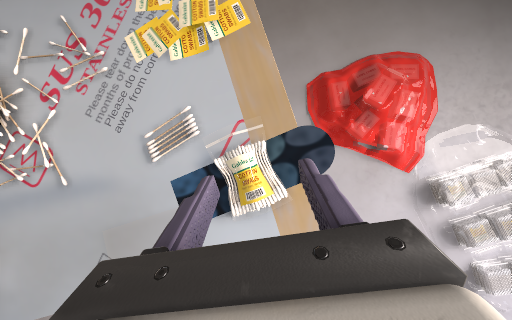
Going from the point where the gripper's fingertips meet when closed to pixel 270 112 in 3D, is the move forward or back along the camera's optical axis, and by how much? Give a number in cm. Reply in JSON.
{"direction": "forward", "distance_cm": 7.8}

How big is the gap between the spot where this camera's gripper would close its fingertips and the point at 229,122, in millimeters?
110

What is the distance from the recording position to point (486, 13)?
2.365ft

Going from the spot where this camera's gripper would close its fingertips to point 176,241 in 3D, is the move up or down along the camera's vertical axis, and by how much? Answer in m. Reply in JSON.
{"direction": "down", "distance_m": 0.025}

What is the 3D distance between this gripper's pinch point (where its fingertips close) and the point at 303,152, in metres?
0.092

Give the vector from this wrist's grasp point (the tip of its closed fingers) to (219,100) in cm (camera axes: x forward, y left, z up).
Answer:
(8.7, 4.9, 9.2)

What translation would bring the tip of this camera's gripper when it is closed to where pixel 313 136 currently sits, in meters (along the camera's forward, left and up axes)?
(0.069, -0.068, 0.043)

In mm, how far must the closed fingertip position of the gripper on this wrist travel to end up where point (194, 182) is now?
115

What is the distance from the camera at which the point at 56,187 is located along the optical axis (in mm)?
257

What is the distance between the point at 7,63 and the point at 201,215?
0.430 m

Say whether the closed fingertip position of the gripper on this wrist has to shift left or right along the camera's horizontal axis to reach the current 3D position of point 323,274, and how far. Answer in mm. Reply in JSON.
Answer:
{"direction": "right", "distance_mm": 17}

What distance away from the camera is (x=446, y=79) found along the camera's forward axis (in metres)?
0.720

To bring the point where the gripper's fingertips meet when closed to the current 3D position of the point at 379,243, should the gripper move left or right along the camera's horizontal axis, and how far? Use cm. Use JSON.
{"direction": "right", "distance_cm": 3.4}

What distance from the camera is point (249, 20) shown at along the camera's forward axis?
9.53 inches

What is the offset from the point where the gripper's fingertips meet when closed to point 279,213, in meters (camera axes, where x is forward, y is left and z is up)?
(0.067, -0.027, -0.049)

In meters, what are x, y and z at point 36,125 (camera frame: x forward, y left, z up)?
(0.266, 0.318, 0.050)

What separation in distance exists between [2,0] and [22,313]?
0.475 metres

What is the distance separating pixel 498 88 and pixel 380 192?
59.0 centimetres

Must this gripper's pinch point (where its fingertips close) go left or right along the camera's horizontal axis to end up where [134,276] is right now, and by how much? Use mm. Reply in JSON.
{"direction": "left", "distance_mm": 41}

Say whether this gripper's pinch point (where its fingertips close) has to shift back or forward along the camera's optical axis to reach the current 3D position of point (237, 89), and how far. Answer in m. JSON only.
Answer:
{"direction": "forward", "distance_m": 0.085}
